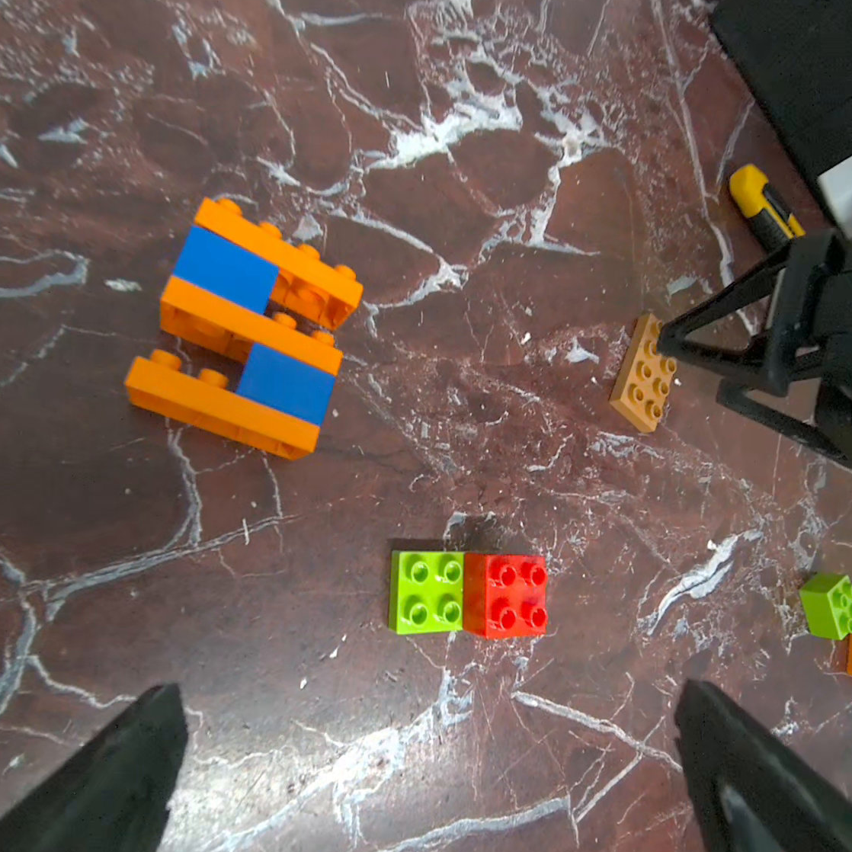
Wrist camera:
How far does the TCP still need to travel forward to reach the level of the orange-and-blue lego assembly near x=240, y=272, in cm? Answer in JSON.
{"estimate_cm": 12.3}
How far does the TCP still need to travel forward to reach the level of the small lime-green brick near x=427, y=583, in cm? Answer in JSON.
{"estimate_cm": 10.6}
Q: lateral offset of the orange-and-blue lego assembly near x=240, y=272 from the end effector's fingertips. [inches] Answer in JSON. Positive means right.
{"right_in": -2.6}
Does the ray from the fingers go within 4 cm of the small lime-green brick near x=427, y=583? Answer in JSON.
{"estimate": false}
